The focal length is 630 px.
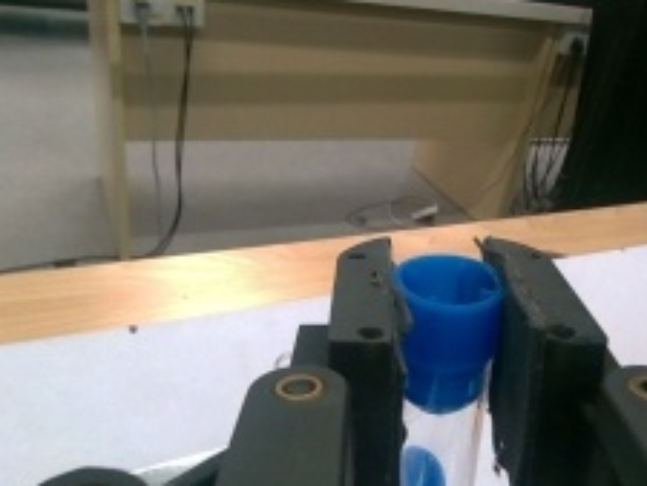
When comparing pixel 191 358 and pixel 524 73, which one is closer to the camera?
pixel 191 358

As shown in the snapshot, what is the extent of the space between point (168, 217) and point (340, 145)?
40.96 inches

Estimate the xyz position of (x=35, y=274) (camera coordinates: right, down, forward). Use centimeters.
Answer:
(-19.0, 2.2, 43.0)

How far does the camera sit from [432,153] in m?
2.315

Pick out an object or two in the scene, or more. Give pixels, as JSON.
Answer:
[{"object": "clear tube", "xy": [450, 317]}]

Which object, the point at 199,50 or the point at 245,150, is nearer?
the point at 199,50

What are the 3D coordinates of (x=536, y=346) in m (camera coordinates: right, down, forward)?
(0.028, 0.014, 0.079)

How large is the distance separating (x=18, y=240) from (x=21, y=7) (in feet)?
8.058

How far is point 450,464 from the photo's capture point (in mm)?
106

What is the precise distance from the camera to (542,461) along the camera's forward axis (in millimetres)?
81

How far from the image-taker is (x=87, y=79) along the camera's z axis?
308.3 centimetres

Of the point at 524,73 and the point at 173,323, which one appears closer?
the point at 173,323

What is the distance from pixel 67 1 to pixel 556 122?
9.763 ft

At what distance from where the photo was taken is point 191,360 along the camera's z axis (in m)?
0.339

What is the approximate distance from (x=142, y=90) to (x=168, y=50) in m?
0.110

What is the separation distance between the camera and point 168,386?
1.047ft

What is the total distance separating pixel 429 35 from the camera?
165.8 centimetres

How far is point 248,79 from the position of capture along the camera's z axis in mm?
1557
